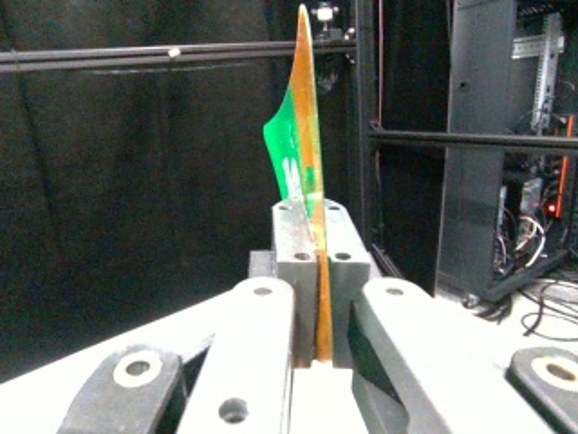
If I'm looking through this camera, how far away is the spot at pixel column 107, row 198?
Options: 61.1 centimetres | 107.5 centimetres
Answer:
107.5 centimetres
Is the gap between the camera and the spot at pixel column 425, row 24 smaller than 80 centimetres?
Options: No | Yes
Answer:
No
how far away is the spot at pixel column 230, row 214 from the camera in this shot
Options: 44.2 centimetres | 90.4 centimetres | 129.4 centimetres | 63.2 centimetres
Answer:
129.4 centimetres
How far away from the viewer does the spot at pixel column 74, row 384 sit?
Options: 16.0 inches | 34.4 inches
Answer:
16.0 inches
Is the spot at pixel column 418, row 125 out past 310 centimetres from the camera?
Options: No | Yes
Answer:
No
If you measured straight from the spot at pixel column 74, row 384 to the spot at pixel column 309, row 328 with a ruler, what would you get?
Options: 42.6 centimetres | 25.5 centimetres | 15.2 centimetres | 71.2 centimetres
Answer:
42.6 centimetres
